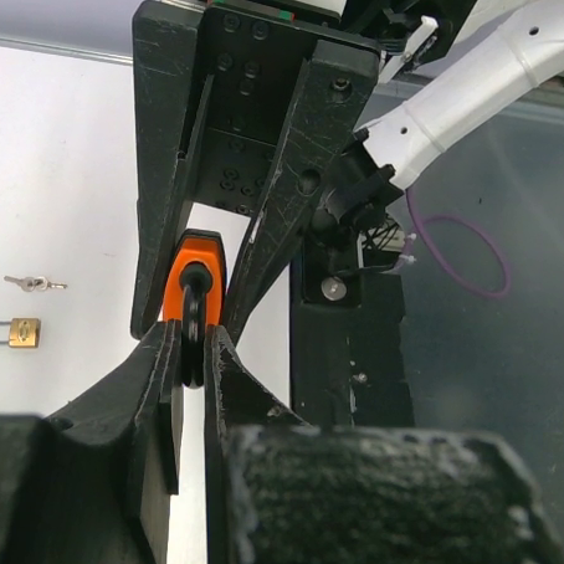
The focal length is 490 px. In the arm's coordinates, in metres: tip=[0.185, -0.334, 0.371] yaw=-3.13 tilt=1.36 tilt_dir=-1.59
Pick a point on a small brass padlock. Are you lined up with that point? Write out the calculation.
Small brass padlock: pixel (24, 329)
Going straight down, the gripper lands at: (156, 459)
Offset right in the picture ~ -0.143 m
Offset up in the picture ~ 0.120 m
Picture right, in the arm's axes = (cos(yaw), sin(yaw)) = (cos(-3.13), sin(-3.13)) = (-1.000, -0.012)
Picture up, in the arm's axes = (-sin(yaw), cos(yaw)) = (0.012, -1.000)
Move = offset right * picture right + offset up * picture up = -0.143 * (-1.000, -0.012) + 0.120 * (0.012, -1.000) = (0.144, -0.118) m
Target = tip + move = (0.185, -0.334) + (0.144, -0.118) = (0.329, -0.452) m
Distance to move = sqrt(0.144**2 + (-0.118)**2) = 0.186 m
Lined up (within 0.02 m)? 0.186 >= 0.02, so no
